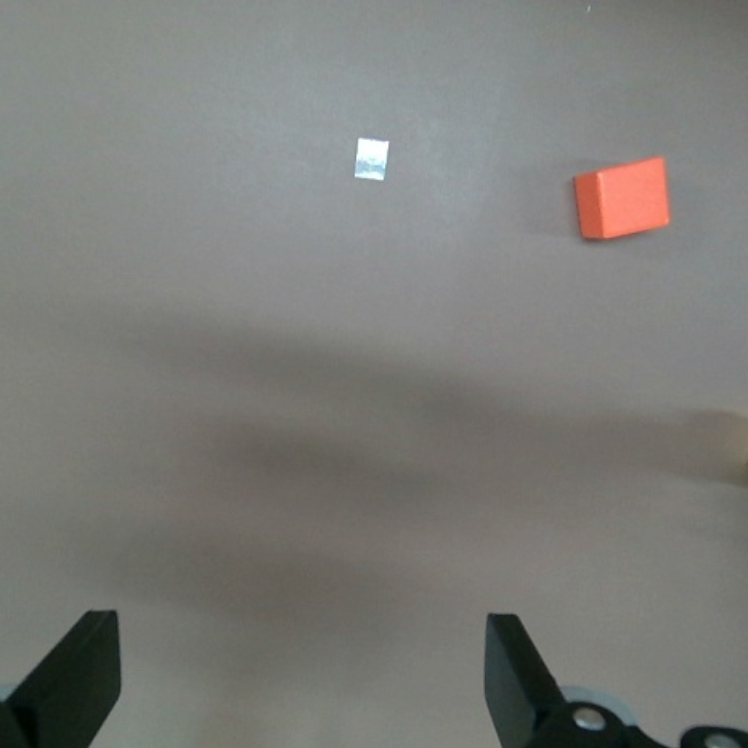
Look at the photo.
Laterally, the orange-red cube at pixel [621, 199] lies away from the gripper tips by 21 centimeters to the right.
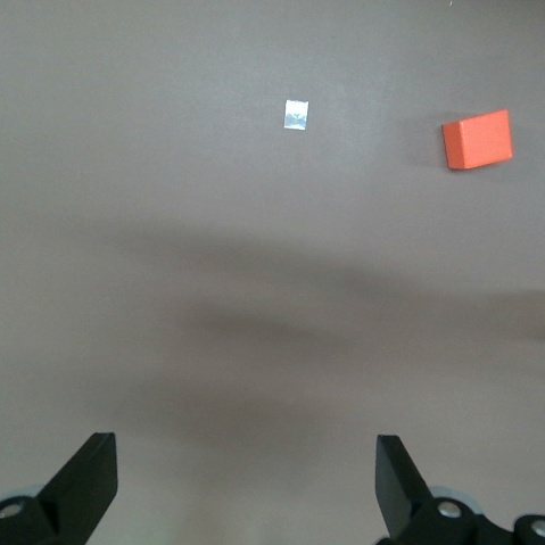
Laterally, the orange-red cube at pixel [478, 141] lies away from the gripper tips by 22 centimeters to the right.
